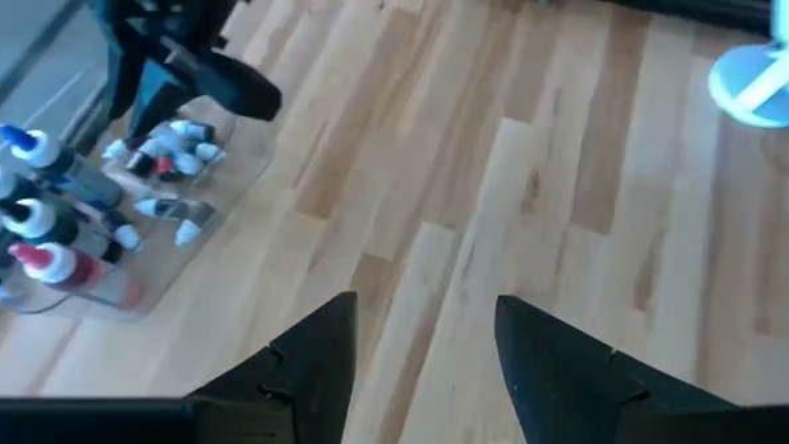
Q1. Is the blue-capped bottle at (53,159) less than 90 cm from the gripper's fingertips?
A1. Yes.

